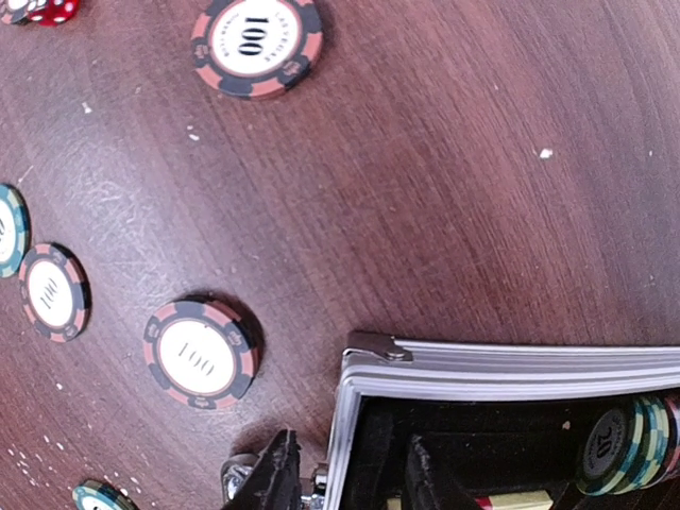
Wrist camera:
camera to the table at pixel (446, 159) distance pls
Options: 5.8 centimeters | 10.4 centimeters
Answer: 10.4 centimeters
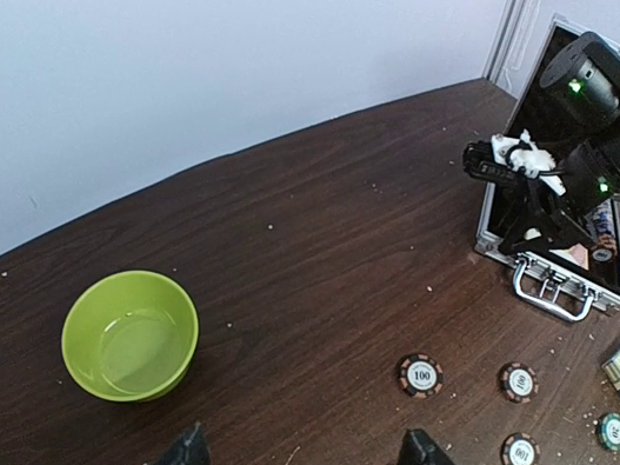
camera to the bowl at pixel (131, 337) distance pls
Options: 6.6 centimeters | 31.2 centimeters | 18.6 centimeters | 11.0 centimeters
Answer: 31.2 centimeters
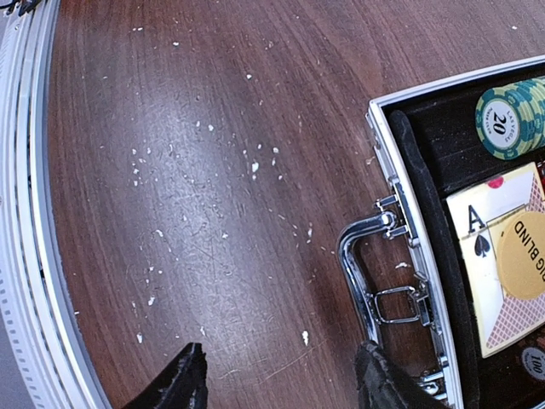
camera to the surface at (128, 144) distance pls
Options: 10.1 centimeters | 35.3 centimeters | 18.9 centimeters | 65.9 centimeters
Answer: 18.9 centimeters
